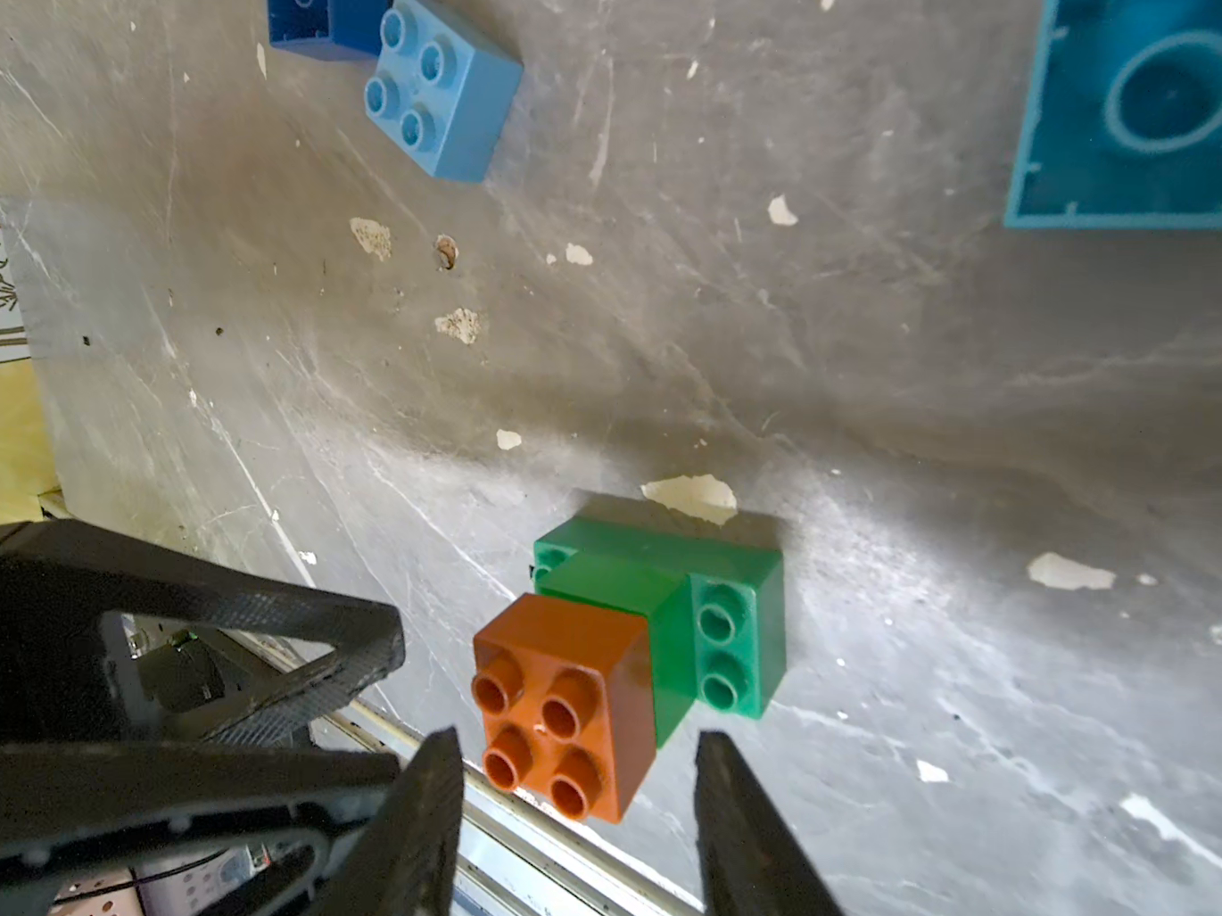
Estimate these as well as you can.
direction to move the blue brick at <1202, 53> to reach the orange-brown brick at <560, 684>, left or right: left
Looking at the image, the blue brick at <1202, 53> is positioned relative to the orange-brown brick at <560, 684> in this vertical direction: up.
